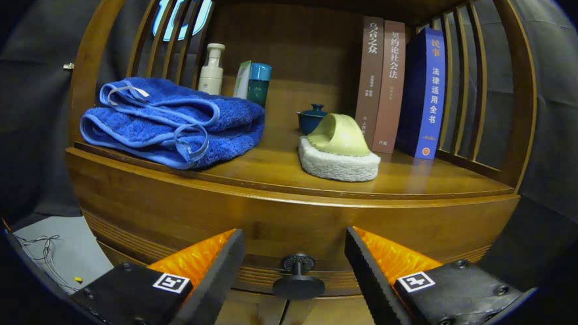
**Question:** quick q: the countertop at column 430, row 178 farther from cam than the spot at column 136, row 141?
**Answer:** yes

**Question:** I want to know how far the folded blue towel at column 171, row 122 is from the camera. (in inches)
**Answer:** 6

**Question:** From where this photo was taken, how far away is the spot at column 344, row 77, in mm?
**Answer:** 439

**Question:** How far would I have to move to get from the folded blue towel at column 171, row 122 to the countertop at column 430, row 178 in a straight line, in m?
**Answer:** 0.26

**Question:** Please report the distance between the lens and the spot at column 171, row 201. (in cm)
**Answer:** 14

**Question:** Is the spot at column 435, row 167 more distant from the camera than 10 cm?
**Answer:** yes

